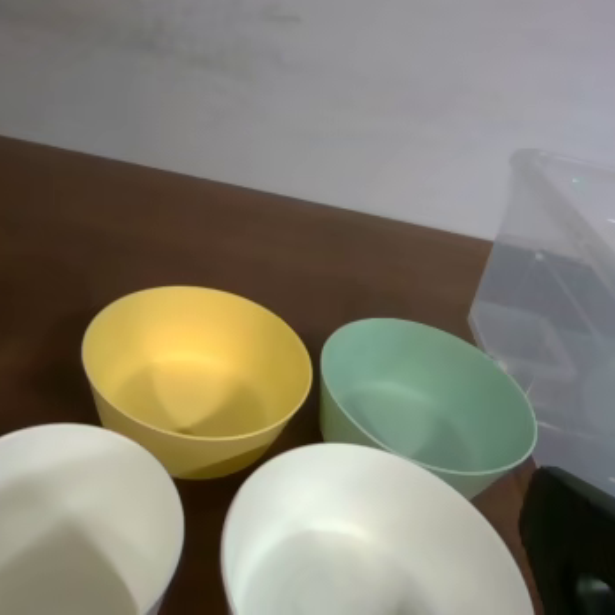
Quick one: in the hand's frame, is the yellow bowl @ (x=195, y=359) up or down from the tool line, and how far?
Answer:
The gripper should go 120 mm down.
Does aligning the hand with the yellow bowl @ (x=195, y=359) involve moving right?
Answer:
No
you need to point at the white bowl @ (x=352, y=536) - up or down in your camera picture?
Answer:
In the picture, down.
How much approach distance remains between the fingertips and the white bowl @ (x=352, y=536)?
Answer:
About 123 mm.
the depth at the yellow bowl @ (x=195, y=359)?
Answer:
359 mm, roughly.
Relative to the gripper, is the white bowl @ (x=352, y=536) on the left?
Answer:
No
